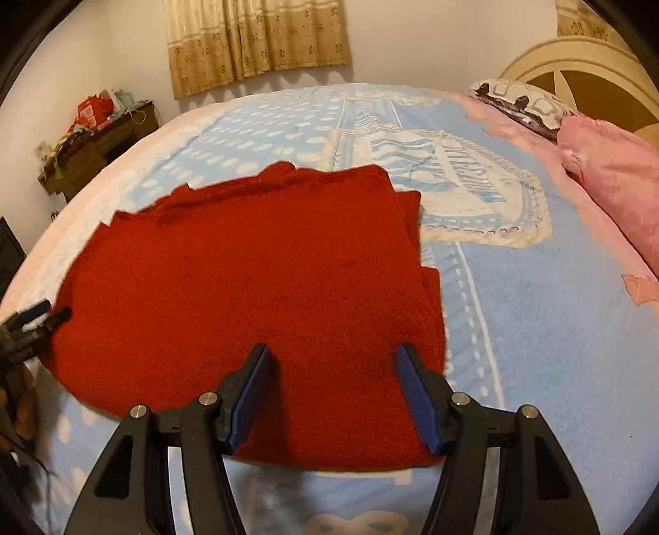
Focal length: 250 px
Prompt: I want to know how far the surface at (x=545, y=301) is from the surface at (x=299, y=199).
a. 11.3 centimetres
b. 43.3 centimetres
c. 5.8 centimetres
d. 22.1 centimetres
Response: d

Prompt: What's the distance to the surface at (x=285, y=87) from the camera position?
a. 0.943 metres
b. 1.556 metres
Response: b

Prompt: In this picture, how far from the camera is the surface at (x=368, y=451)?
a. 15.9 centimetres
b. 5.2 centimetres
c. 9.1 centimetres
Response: c

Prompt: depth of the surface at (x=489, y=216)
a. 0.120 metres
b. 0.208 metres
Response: b

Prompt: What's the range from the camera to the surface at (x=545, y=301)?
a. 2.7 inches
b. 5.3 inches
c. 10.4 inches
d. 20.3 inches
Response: b

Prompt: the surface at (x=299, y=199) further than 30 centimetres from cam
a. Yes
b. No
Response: b

